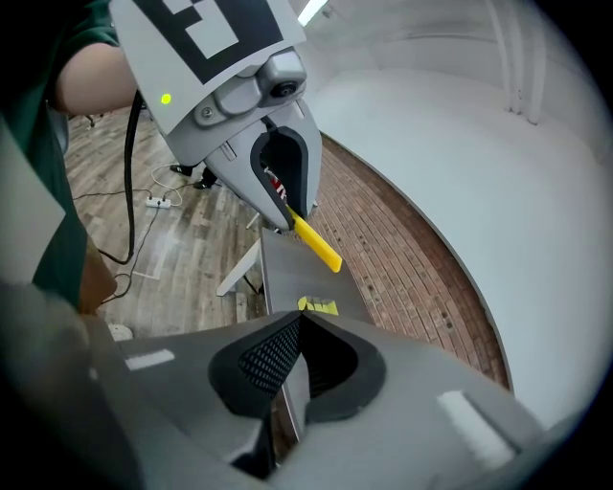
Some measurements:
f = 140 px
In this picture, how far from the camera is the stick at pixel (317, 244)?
Roughly 13.0cm.
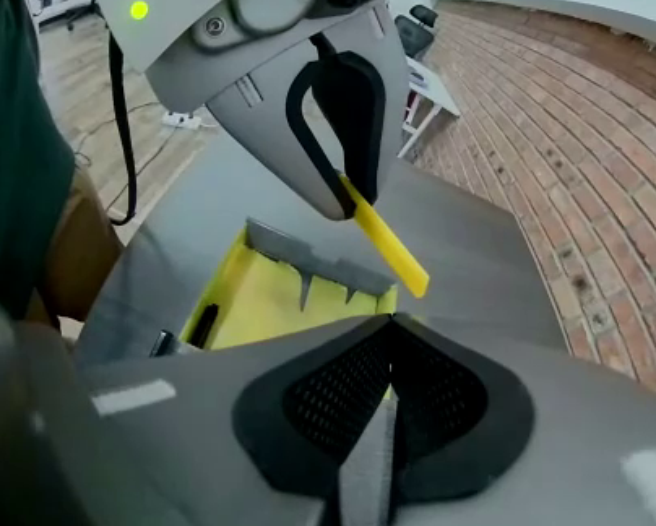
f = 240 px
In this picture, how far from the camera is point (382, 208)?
Roughly 43.2cm.
